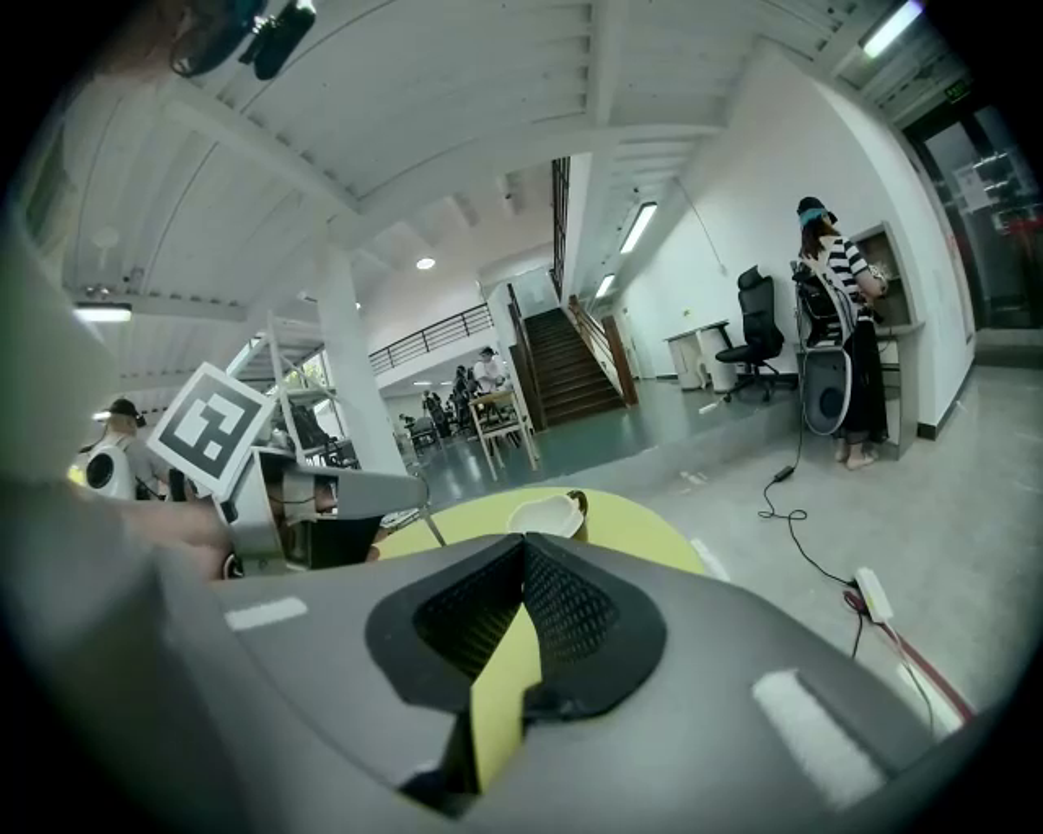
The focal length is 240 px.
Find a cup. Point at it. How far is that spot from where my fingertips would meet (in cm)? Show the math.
Where the fingertips would meet: at (509, 527), depth ≈ 10.7 cm
Cup: at (546, 515), depth ≈ 29.6 cm
Ahead = object depth - fingertip depth = 29.6 - 10.7 = 18.9 cm
Right of the fingertips ≈ 3.4 cm
Down from the fingertips ≈ 7.8 cm
Distance = √(ahead² + right² + down²) = √(18.9² + 3.4² + 7.8²) = 20.7 cm
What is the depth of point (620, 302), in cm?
444.6
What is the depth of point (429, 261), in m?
5.50
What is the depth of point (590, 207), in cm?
207.5
